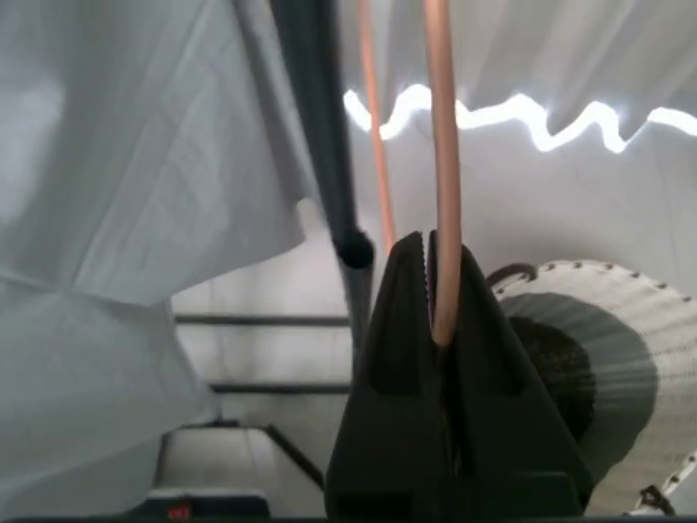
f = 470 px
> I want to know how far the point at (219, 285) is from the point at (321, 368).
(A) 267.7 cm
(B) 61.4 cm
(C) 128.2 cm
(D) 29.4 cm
(D) 29.4 cm
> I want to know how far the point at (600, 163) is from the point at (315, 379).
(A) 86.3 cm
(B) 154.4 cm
(A) 86.3 cm
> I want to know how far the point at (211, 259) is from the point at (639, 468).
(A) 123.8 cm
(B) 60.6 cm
(B) 60.6 cm
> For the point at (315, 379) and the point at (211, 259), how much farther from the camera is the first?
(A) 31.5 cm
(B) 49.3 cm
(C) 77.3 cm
(B) 49.3 cm
